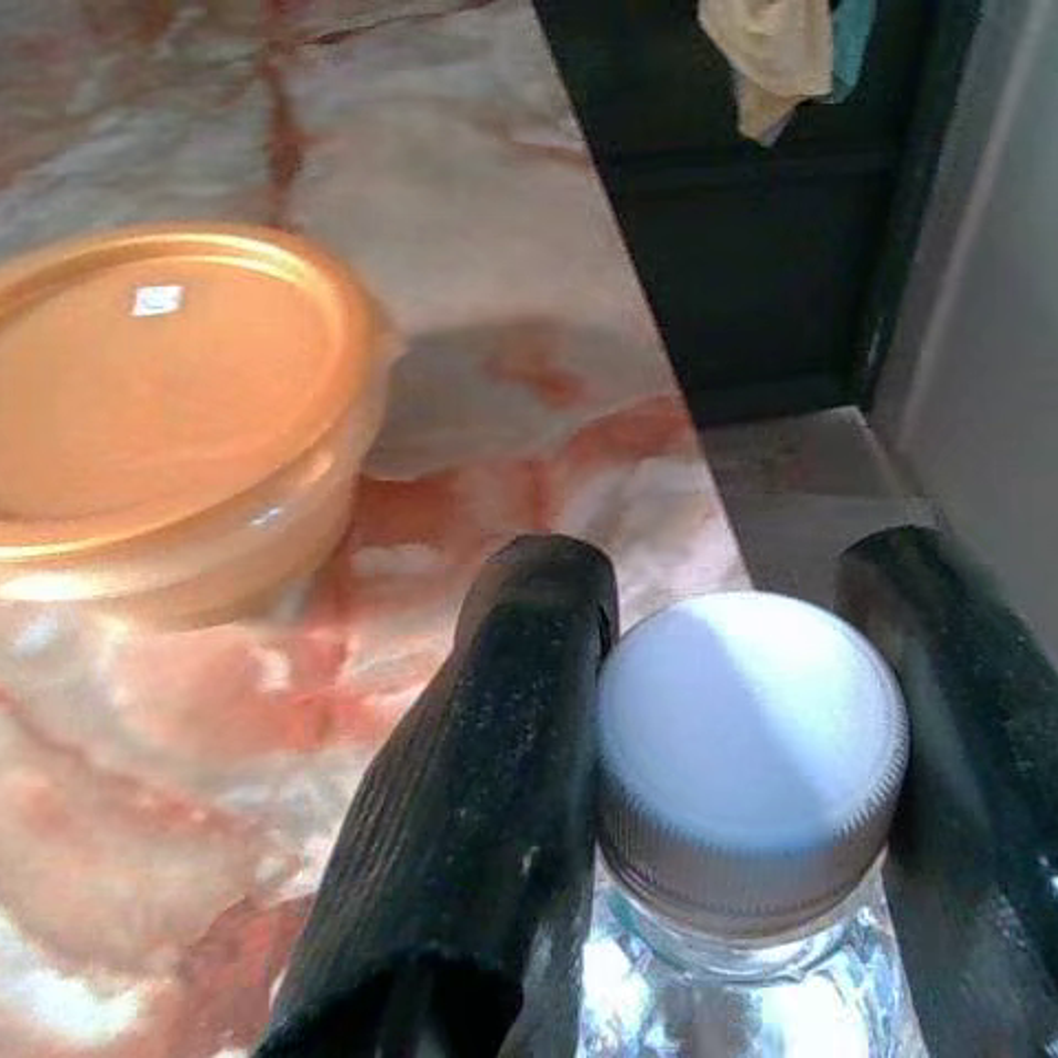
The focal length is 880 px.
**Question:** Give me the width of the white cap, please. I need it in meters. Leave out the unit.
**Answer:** 0.025

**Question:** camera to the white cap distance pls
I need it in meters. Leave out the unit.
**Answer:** 0.075

